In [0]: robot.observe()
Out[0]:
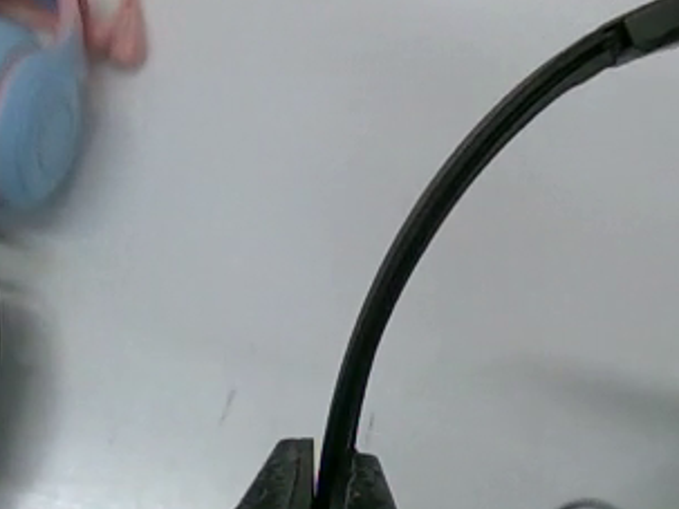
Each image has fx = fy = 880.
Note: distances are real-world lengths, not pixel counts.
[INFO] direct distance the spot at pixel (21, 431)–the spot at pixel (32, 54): 158 mm
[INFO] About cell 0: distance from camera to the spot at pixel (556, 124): 450 mm
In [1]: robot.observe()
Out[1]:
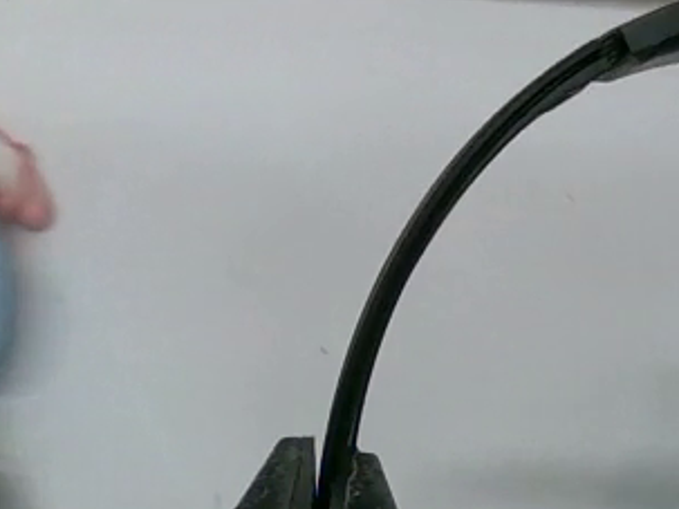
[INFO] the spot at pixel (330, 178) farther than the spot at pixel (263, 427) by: 75 mm
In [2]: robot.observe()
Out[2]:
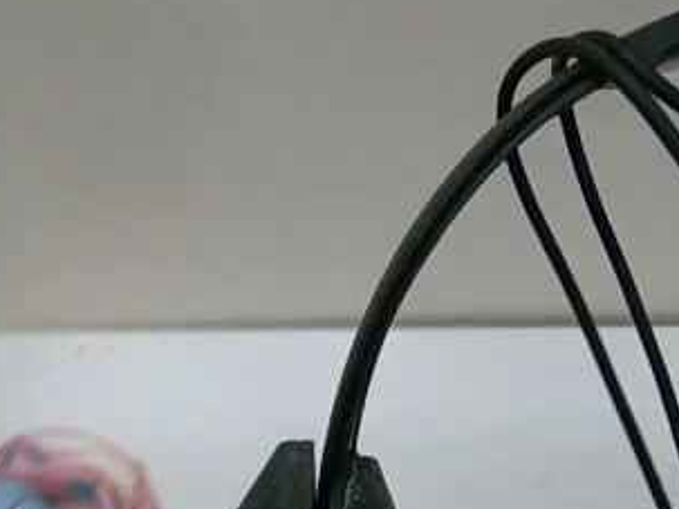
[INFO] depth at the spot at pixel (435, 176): 603 mm
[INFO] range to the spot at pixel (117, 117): 569 mm
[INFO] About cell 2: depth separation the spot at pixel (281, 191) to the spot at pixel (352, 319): 107 mm
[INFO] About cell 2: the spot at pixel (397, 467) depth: 629 mm
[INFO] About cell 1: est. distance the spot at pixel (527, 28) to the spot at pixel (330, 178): 167 mm
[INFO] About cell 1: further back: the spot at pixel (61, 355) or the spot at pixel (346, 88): the spot at pixel (346, 88)
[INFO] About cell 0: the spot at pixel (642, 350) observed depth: 408 mm
